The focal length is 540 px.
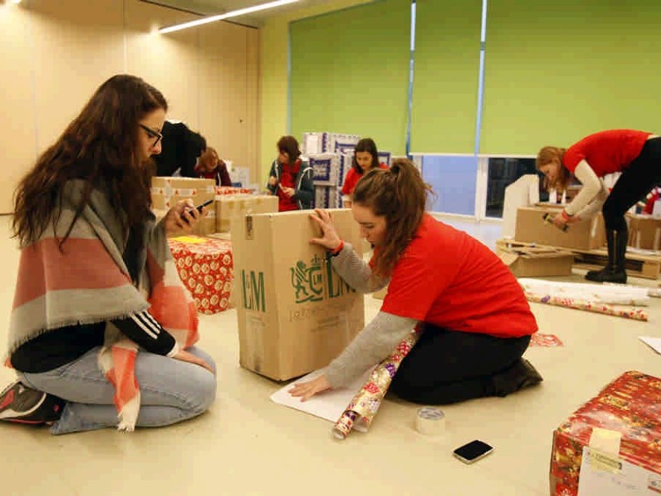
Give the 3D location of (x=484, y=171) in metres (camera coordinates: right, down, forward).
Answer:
(2.01, -1.00, 6.93)

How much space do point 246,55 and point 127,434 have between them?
8746 mm

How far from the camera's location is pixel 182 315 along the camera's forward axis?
1.80 meters

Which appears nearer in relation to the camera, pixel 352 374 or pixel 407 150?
pixel 352 374

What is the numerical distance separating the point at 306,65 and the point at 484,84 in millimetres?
3408

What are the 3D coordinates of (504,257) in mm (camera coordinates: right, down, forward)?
(1310, 70, 4019)

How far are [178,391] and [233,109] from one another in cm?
822

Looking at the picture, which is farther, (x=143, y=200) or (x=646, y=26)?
(x=646, y=26)

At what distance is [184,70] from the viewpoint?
28.1 ft

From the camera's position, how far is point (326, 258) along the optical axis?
2013 millimetres

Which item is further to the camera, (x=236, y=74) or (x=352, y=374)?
(x=236, y=74)

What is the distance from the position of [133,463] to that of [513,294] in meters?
1.31

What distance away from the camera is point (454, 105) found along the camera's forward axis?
6849 mm

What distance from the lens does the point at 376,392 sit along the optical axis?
1686mm

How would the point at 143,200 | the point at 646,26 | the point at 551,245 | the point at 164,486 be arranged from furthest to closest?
1. the point at 646,26
2. the point at 551,245
3. the point at 143,200
4. the point at 164,486

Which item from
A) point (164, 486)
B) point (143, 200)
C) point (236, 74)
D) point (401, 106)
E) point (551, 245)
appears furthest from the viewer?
point (236, 74)

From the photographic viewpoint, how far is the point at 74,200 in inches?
57.4

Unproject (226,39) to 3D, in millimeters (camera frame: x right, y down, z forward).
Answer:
(-1749, -3511, 9092)

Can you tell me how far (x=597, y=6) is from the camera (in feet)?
18.3

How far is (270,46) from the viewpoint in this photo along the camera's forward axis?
372 inches

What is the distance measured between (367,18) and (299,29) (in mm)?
1563

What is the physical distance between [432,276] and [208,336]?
4.31 feet

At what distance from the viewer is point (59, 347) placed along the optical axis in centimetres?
155
